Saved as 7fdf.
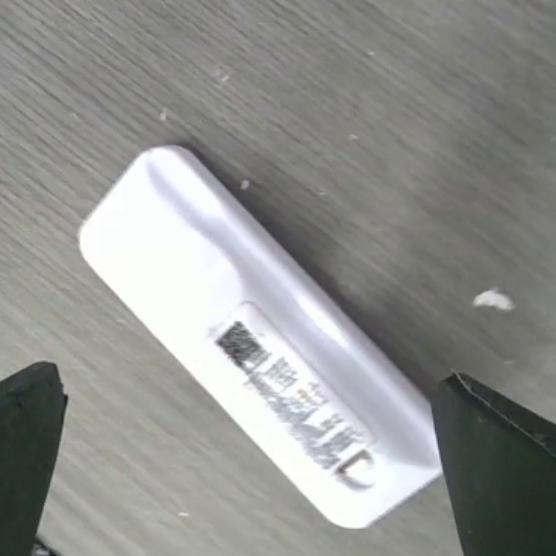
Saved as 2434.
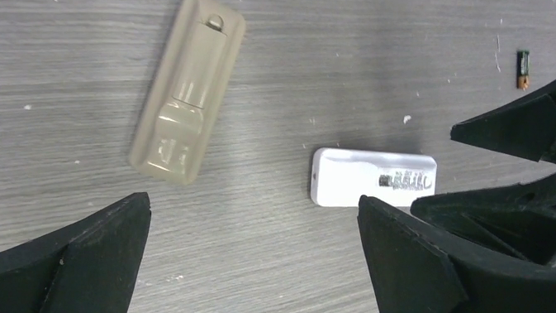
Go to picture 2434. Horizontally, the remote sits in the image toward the right.
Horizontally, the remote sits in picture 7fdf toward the left.
